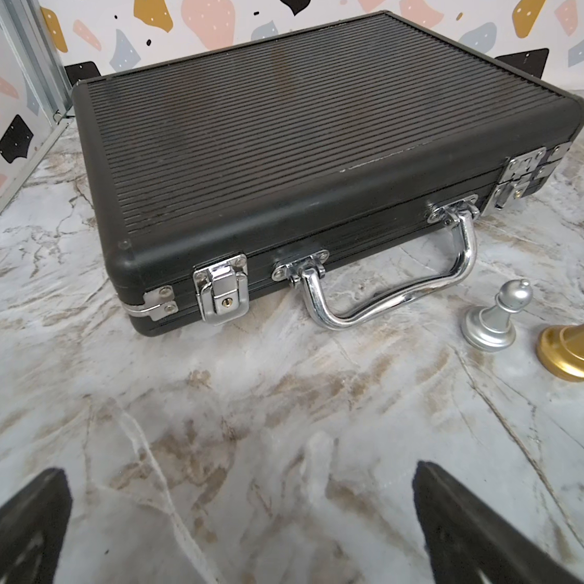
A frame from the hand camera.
Prompt: The silver pawn — how far ahead of the fingertips along the approach axis?
A. 1.8 in
B. 3.6 in
Response: B

Prompt: How should I move, left or right, to get my gripper in line with the silver pawn?
A. right
B. left
Response: A

